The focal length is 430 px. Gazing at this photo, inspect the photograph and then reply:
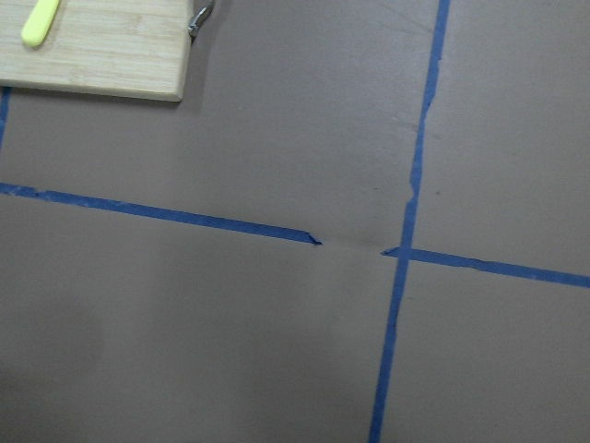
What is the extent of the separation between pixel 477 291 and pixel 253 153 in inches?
9.12

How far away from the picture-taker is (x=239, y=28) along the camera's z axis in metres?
0.401

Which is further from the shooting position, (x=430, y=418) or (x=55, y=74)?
(x=55, y=74)

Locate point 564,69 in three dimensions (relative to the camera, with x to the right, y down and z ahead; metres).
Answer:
(0.241, -0.135, 0.381)

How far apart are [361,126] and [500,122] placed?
12.3 centimetres

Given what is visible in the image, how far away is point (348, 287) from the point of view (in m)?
0.376

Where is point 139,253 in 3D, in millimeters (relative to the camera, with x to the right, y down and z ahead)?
(-143, 30, 390)

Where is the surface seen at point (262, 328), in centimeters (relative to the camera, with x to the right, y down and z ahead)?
(-3.0, 9.6, 37.8)

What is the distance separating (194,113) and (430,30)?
0.756ft

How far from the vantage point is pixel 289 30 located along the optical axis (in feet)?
1.307

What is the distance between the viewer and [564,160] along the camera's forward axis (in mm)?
374

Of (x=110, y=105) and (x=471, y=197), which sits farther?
(x=110, y=105)

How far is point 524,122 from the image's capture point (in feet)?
1.243

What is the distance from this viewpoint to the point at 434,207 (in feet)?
1.239

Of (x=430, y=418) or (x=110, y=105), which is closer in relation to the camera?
(x=430, y=418)

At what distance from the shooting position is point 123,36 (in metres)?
0.391

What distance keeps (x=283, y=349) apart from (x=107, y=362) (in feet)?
0.524

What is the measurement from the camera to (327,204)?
0.383 metres

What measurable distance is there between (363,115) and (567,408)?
306 millimetres

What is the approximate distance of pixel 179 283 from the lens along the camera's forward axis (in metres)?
0.385

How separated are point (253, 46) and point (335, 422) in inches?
13.62
